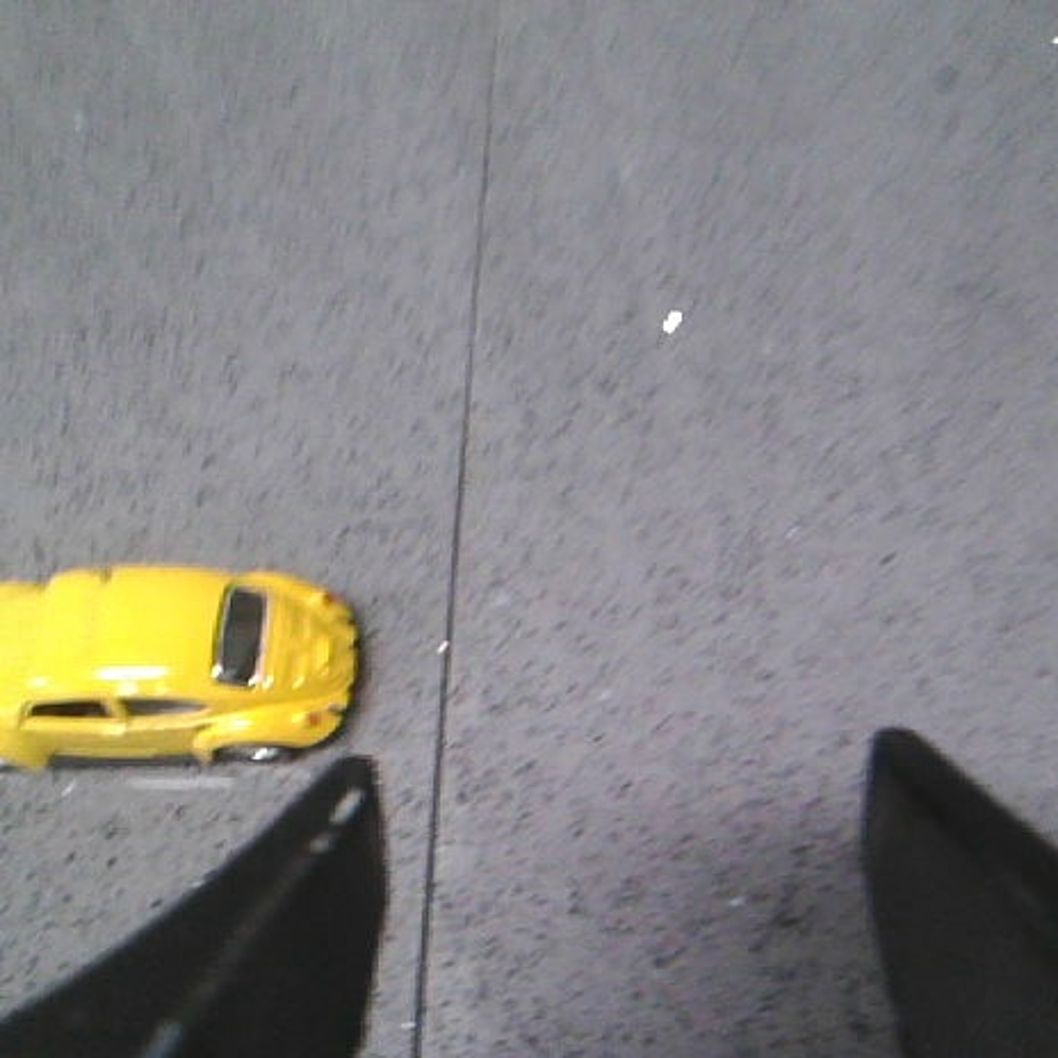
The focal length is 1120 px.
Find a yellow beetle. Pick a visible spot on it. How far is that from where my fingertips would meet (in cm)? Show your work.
Where the fingertips would meet: at (641, 829), depth ≈ 11.7 cm
Yellow beetle: at (121, 662), depth ≈ 26.4 cm
Ahead = object depth − fingertip depth = 26.4 − 11.7 = 14.7 cm
Right of the fingertips ≈ -11.8 cm
Down from the fingertips ≈ 0.1 cm
Total distance = √(ahead² + right² + down²) = √(14.7² + (-11.8)² + 0.1²) = 18.9 cm
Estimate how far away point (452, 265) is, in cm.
37.4
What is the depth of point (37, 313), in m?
0.37
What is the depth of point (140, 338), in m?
0.36
